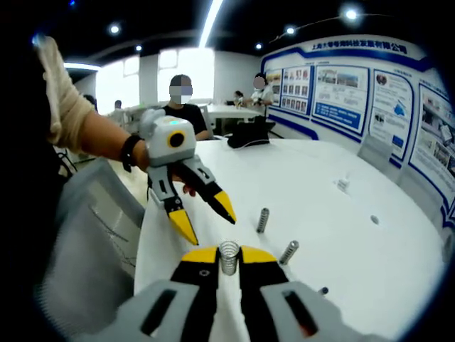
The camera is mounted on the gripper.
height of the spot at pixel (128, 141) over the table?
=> about 158 mm
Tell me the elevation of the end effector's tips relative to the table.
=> about 114 mm
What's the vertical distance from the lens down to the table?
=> about 231 mm
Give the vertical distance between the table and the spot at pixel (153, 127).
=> about 191 mm
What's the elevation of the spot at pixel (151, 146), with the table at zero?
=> about 165 mm
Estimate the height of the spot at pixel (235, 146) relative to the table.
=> about 0 mm
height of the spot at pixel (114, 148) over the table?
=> about 148 mm
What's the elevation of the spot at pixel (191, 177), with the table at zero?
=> about 112 mm
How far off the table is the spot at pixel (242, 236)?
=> about 0 mm
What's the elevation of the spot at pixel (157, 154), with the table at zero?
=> about 155 mm
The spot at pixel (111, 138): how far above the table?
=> about 170 mm
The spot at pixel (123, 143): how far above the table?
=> about 155 mm
